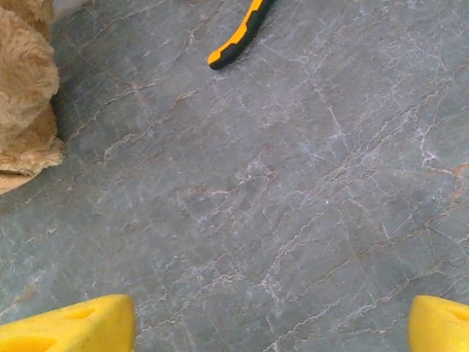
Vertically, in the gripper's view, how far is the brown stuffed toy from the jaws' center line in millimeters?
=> 26 millimetres up
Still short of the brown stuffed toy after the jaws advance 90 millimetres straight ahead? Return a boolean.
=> True
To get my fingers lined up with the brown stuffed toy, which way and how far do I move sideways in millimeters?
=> 164 millimetres to the left
